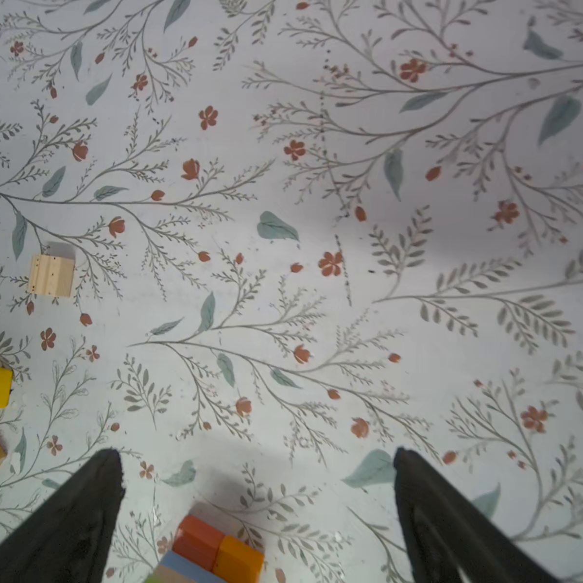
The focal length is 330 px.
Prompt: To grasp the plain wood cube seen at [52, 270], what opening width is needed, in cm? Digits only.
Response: 3.3

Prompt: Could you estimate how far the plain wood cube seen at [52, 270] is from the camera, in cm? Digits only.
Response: 25.8

